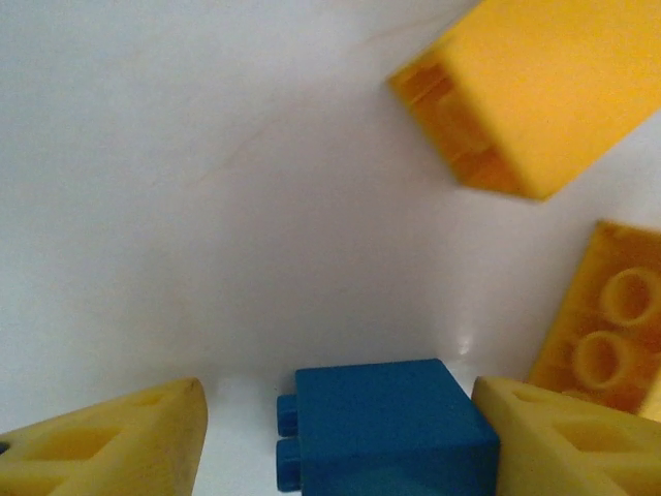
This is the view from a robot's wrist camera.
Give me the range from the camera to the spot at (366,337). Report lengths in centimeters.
10.3 centimeters.
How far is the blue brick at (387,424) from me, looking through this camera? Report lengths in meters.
0.081 meters.
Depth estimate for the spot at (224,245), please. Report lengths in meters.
0.093 meters.
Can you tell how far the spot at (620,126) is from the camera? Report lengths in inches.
2.6 inches.
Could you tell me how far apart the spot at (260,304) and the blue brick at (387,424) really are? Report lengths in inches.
1.5 inches.
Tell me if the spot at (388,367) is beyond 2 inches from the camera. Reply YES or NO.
YES.
